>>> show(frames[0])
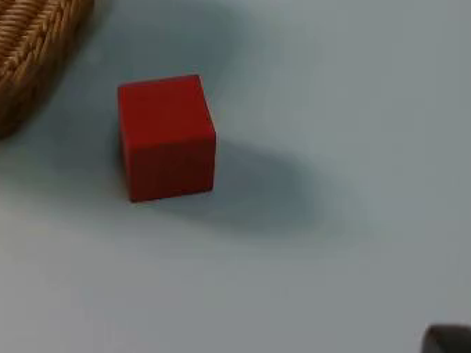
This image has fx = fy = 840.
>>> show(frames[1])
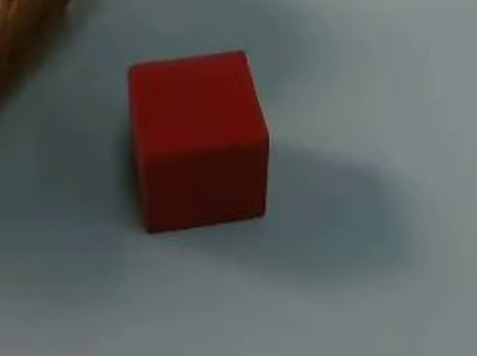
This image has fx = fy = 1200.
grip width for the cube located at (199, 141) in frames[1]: 51 mm
